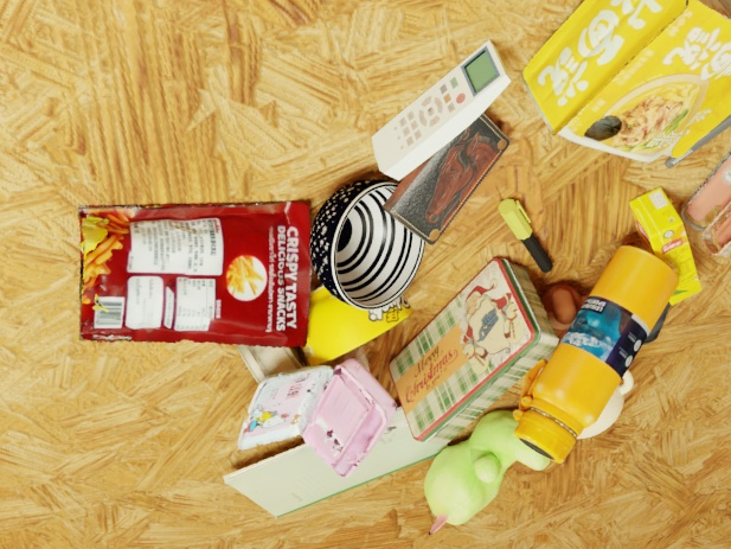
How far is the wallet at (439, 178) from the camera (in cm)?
99.2
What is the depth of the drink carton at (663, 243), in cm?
118.2
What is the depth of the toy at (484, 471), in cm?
140.3
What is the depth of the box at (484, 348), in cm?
118.7
